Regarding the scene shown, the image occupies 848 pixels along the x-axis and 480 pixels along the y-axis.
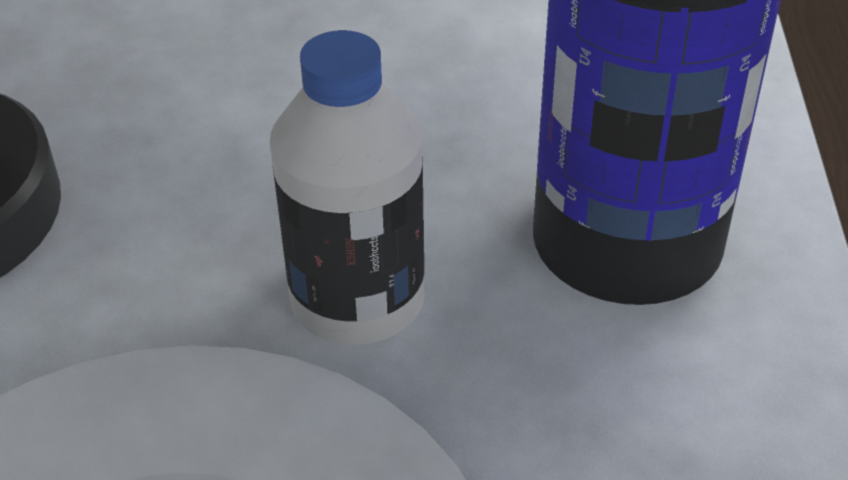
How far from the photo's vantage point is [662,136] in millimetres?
486

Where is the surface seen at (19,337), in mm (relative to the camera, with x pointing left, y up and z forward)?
(174, -42, 545)

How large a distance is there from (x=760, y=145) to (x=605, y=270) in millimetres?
137

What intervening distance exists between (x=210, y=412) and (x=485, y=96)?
242mm

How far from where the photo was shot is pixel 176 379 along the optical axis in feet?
1.668

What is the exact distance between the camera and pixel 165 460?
49.2 cm

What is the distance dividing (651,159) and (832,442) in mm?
133

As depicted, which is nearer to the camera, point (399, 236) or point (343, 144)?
point (343, 144)

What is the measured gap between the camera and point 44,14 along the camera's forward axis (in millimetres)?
715

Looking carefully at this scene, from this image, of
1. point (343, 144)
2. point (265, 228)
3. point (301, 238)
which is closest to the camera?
point (343, 144)

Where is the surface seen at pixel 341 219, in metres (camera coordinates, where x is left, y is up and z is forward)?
(0.032, 0.008, 0.487)

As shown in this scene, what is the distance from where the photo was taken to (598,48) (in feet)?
1.540

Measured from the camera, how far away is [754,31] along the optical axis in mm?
464

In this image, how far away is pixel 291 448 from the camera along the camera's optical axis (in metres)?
0.490

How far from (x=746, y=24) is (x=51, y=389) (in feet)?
0.988

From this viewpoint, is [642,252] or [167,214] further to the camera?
[167,214]

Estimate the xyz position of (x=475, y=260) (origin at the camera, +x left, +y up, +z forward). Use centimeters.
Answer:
(-2.3, -0.9, 57.5)

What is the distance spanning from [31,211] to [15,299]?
0.130 ft

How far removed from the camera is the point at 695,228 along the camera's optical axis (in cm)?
52.7

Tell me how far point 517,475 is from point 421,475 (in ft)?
0.137

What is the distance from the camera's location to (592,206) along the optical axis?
0.522 m

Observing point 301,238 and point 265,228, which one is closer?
point 301,238

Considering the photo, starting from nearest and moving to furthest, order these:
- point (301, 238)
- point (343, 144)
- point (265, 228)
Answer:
1. point (343, 144)
2. point (301, 238)
3. point (265, 228)
